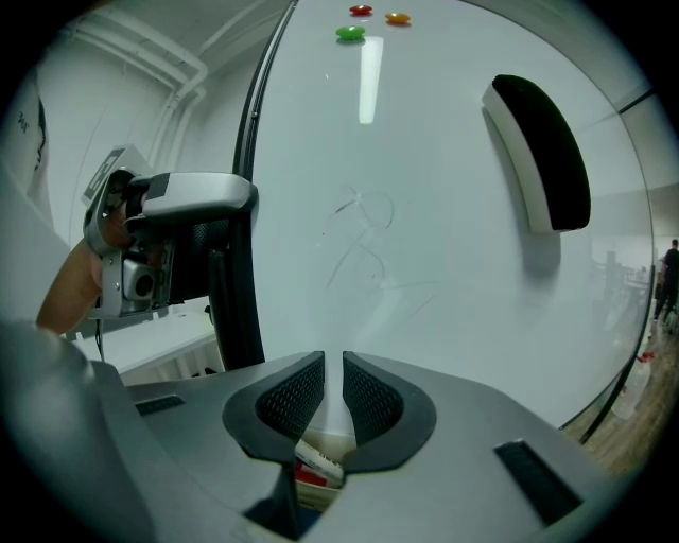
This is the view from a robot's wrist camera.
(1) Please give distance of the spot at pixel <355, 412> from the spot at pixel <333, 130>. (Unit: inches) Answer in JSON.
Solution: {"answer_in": 8}
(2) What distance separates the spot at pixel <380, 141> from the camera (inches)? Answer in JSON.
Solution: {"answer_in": 4}
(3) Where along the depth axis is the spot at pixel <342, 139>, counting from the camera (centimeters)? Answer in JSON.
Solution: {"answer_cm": 10}
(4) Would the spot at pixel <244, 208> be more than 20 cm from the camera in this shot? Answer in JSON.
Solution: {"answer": false}
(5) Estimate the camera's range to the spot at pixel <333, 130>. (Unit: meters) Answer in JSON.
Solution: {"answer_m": 0.10}
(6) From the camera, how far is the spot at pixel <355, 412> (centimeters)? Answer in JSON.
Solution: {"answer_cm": 9}
